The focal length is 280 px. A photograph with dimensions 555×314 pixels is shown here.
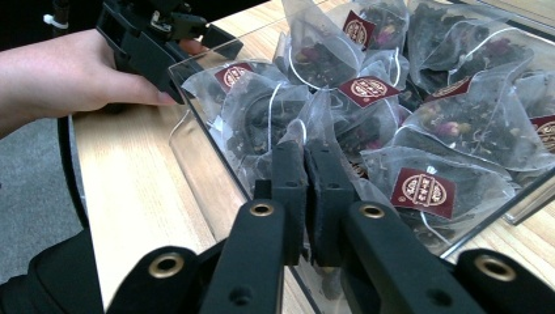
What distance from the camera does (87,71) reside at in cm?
22.2

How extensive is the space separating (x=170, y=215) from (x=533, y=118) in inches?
8.38

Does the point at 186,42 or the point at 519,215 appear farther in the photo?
the point at 186,42

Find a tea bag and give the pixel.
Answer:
[308,123]

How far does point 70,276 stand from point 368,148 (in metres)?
0.28

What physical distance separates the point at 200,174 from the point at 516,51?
0.21m

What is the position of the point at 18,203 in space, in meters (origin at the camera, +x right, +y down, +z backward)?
(-0.907, 0.161, -0.994)

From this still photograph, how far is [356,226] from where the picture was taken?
2.68 inches

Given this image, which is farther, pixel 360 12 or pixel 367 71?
pixel 360 12

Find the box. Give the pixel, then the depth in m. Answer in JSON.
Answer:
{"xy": [196, 162], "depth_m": 0.236}

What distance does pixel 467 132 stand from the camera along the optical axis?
0.11m

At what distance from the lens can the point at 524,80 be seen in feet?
0.36

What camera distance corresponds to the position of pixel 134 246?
0.646 ft

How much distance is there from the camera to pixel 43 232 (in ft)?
3.02

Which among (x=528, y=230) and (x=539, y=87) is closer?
(x=539, y=87)

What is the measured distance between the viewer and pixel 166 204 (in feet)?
0.70

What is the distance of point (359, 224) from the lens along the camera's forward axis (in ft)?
0.22

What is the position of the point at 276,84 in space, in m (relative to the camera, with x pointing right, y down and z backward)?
(0.000, -0.036, -0.139)
